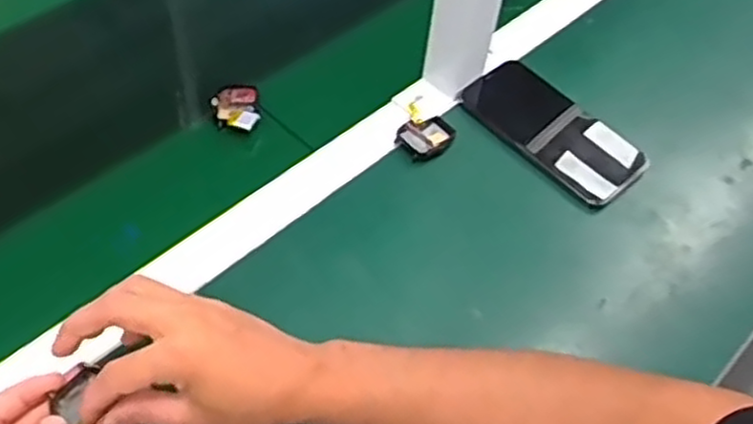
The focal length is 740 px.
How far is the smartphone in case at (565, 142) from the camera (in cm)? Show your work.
Edges: (479, 78), (627, 188)
True size ≈ 15.9 cm
Size in pixels = √((627 − 479)² + (188 − 78)²) = 184 px
Distance = focal length × true size ÷ size in pixels = 740 × 15.9 ÷ 184 = 63.9 cm
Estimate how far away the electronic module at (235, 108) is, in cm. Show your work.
Edges: (210, 105), (258, 105)
True size ≈ 4.1 cm
Size in pixels = 258 − 210 = 48 px
Distance = focal length × true size ÷ size in pixels = 740 × 4.1 ÷ 48 = 63.2 cm
